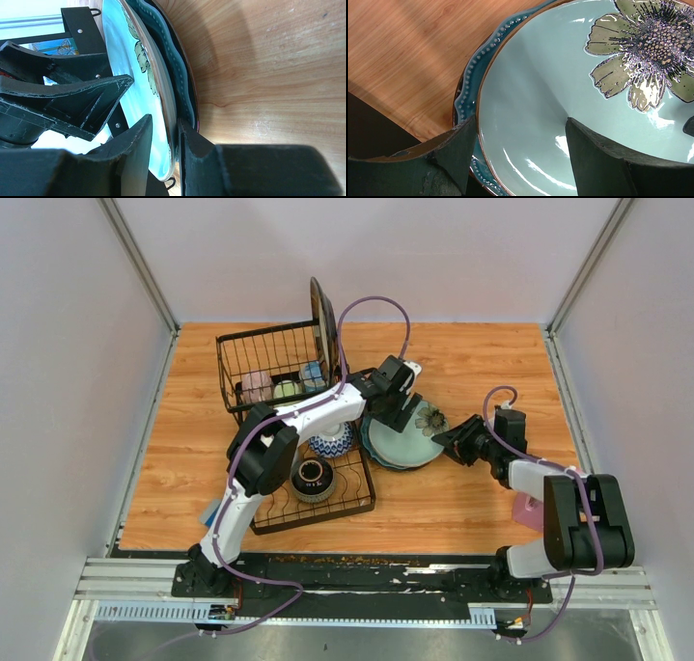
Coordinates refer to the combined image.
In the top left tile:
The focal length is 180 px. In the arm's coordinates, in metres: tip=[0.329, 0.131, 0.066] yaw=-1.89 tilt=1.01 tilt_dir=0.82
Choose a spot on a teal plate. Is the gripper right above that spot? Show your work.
Teal plate: pixel (179, 77)
Spot straight below the gripper: (207, 100)
Error right in the image ≈ 0.001 m
Error up in the image ≈ 0.034 m
Image right, in the arm's axes = (cos(yaw), sin(yaw)) = (cos(-1.89), sin(-1.89)) = (-0.314, -0.949)
Image up, in the arm's axes = (-sin(yaw), cos(yaw)) = (0.949, -0.314)
Move = error right × image right + error up × image up = 0.001 × (-0.314, -0.949) + 0.034 × (0.949, -0.314) = (0.032, -0.012) m
New position = tip + move = (0.329, 0.131) + (0.032, -0.012) = (0.361, 0.119) m
Length of the move = √(0.032² + (-0.012)²) = 0.034 m
Lined up (within 0.02 m)? 0.034 ≥ 0.02, so no
